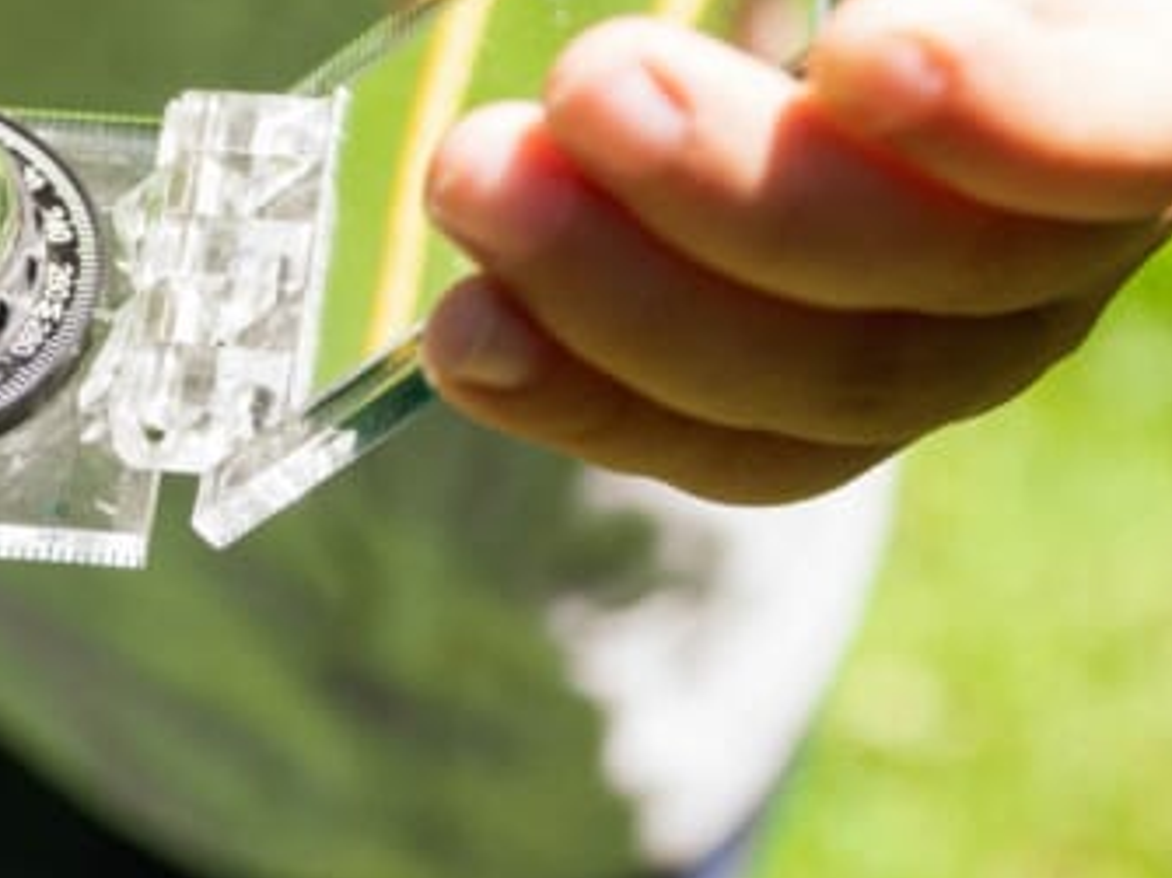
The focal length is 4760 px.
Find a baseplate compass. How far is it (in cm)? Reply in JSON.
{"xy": [12, 236], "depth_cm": 38.5}
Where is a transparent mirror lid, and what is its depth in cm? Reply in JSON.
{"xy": [502, 43], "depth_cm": 36.8}
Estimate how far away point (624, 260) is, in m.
0.35
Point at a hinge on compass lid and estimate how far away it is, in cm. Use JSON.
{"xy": [218, 278], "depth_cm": 39.0}
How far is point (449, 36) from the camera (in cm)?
37.5
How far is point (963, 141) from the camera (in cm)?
32.7
